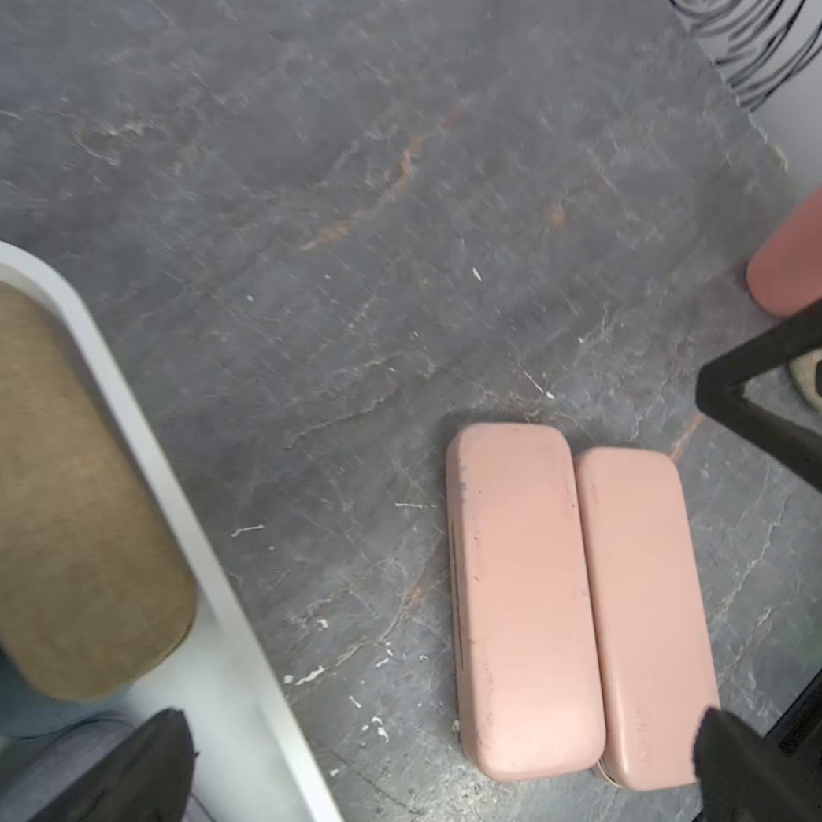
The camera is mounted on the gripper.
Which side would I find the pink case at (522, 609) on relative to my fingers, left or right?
Looks like right.
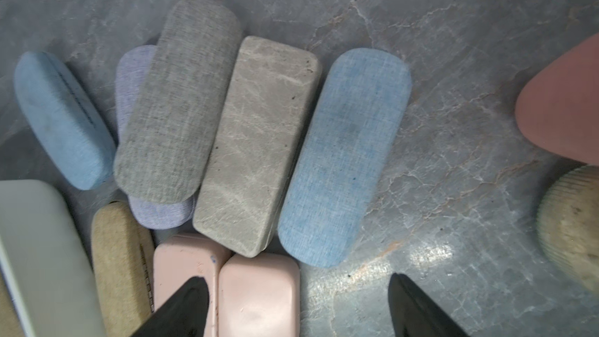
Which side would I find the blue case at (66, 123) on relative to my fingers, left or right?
Looks like left.
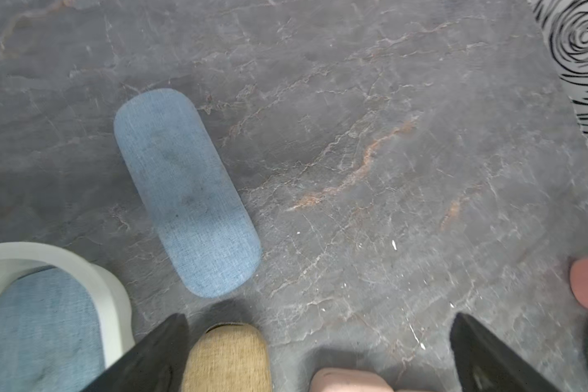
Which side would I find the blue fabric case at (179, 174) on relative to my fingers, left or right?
Looks like left.
